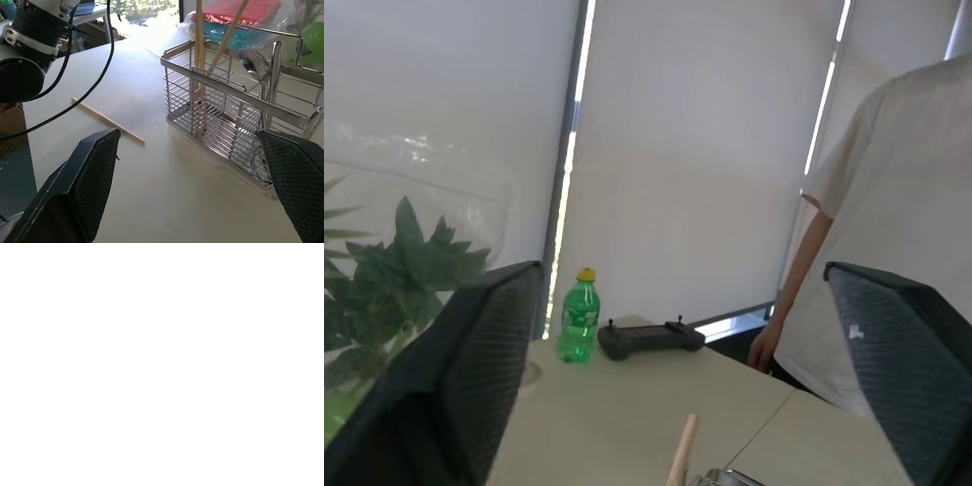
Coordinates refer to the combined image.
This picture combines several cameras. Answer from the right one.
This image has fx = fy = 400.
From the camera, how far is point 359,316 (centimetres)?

33.8

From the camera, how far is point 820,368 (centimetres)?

81.6

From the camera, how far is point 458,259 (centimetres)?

37.5

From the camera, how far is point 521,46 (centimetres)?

77.2

